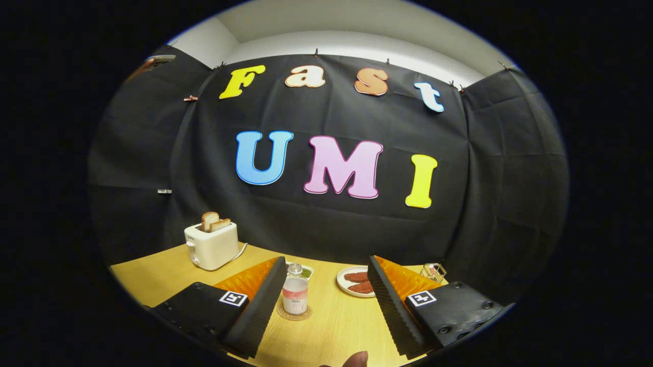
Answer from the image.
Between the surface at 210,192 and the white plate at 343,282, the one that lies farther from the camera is the surface at 210,192.
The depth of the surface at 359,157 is 75.4 centimetres.
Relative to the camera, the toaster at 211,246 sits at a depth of 42.3 centimetres.
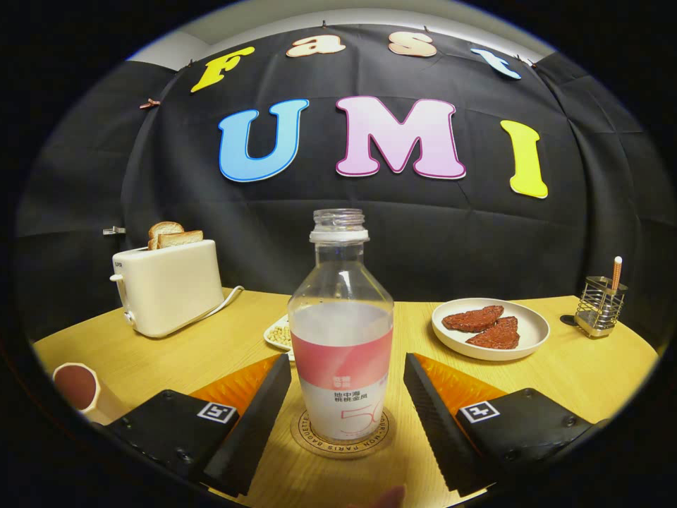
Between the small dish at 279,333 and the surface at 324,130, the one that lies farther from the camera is the surface at 324,130.
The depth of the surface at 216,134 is 63.7 centimetres.
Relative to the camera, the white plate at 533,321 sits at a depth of 26.5 centimetres.
